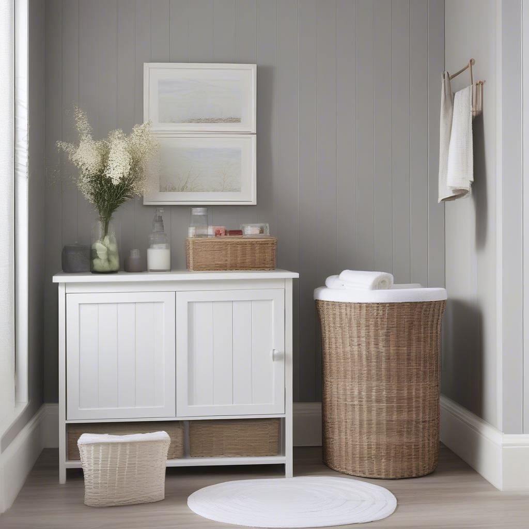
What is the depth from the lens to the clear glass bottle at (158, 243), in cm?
262.5
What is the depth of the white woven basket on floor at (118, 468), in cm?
212.3
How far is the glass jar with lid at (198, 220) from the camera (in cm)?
268.4
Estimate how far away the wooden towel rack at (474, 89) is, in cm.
254.1
